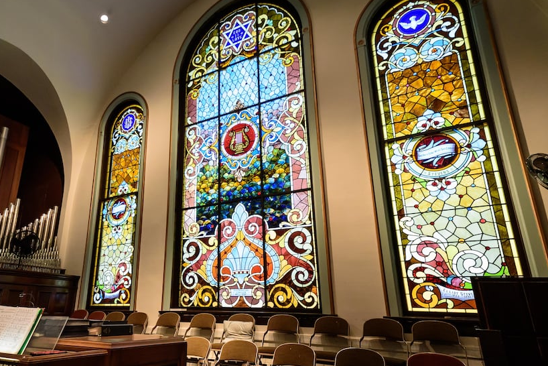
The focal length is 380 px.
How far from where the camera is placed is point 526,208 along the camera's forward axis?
4.16 m

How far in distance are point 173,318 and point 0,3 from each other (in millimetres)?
5156

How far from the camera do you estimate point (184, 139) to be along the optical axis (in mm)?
6090

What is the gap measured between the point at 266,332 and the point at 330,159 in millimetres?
2225

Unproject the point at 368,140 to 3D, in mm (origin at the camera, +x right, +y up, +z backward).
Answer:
(1066, 511, -4888)

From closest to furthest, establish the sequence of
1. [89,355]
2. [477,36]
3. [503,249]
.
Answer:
[89,355] → [503,249] → [477,36]

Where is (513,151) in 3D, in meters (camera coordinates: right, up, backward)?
(2.33, 0.32, -4.35)

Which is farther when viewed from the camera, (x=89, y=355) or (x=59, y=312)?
(x=59, y=312)

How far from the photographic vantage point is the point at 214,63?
6.36 meters

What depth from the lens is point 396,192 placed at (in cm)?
468

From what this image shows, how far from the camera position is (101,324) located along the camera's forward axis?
278cm

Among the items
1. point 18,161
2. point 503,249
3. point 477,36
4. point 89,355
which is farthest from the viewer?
point 18,161

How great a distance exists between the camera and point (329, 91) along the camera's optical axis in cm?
530

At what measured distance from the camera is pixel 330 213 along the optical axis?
4.79 metres

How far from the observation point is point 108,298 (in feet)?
18.8

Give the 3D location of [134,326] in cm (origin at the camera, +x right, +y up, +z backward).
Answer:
(-195, -198, -503)

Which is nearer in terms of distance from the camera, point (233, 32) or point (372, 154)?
point (372, 154)

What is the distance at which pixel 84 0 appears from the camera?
5765 mm

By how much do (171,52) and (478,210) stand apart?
526cm

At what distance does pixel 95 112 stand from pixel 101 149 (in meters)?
0.83

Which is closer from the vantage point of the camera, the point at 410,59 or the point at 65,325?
the point at 65,325

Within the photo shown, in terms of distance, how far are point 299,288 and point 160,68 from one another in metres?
4.55

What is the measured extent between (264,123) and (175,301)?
2.85 meters
